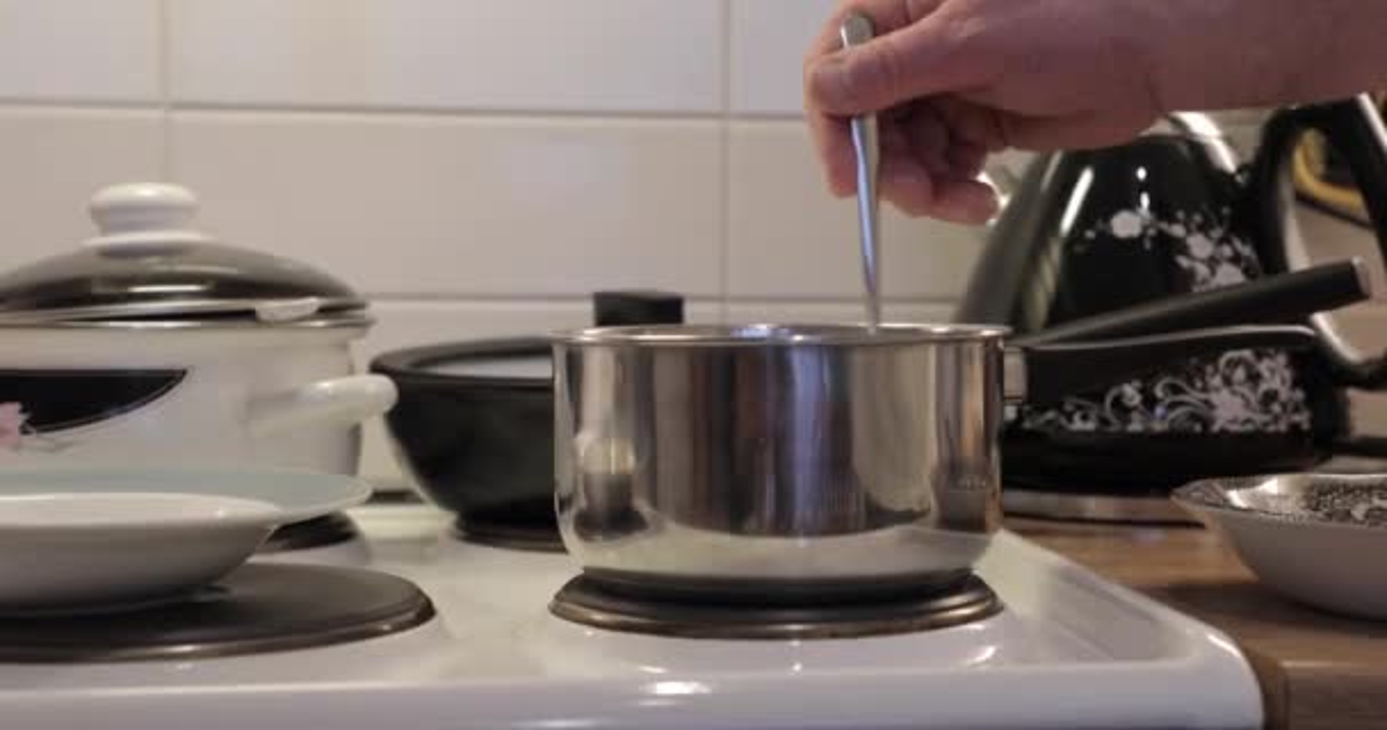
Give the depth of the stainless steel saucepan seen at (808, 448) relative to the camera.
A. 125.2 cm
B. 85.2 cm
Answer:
B
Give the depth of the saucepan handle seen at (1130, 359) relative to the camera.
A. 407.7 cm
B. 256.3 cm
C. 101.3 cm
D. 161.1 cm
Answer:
C
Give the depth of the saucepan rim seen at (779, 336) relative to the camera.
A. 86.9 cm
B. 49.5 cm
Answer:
A
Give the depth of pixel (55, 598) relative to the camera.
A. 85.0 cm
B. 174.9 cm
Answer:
A
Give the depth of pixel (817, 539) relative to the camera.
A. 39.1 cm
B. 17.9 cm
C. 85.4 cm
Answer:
C
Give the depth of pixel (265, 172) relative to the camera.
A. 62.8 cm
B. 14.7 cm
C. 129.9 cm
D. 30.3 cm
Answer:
C
